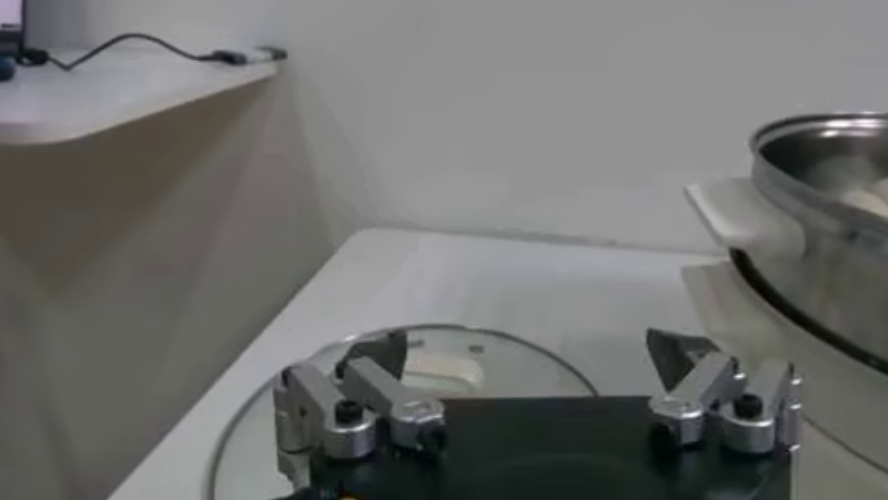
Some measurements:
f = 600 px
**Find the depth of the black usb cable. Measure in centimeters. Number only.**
68.9

